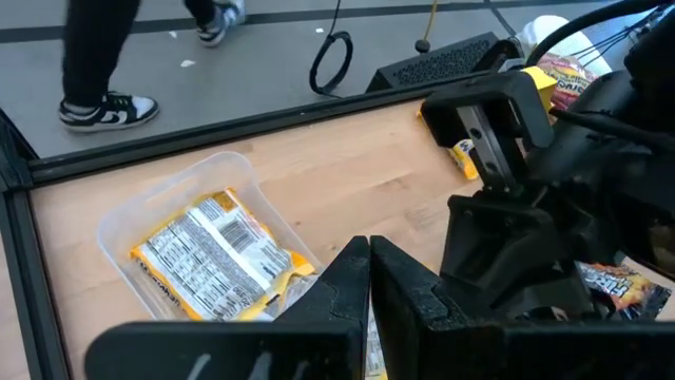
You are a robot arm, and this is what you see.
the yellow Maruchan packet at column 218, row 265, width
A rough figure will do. 108 millimeters
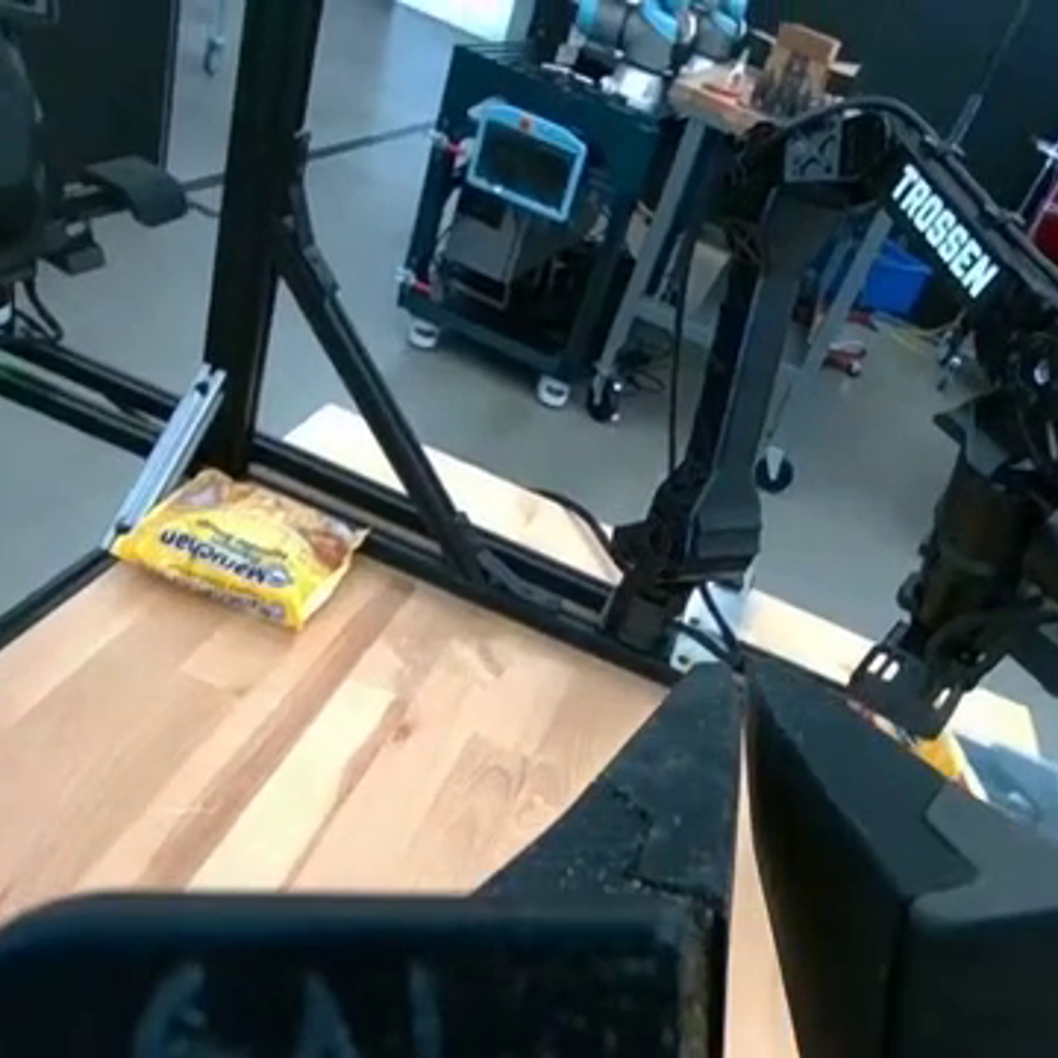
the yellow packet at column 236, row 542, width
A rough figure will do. 137 millimeters
